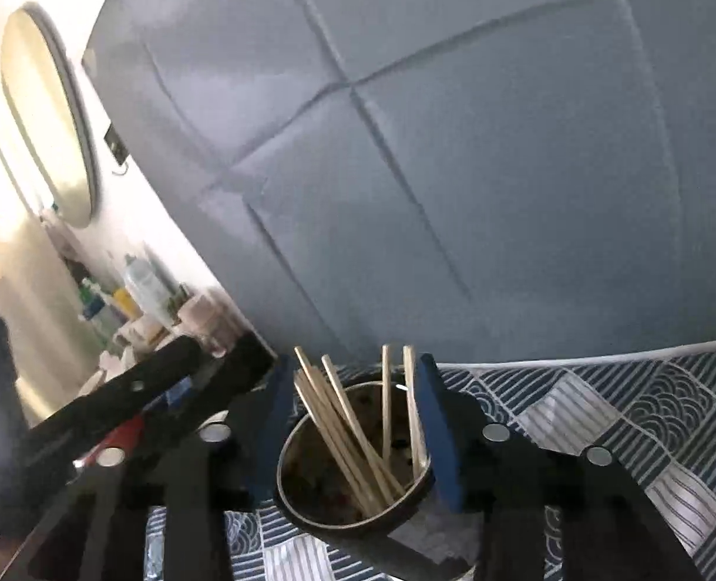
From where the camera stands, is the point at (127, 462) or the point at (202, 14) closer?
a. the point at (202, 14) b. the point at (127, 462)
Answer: b.
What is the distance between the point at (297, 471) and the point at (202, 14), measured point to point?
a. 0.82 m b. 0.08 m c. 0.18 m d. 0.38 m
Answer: d.
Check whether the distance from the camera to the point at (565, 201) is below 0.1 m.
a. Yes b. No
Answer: b.
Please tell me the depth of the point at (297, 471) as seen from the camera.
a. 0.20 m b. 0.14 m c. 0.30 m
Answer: a.
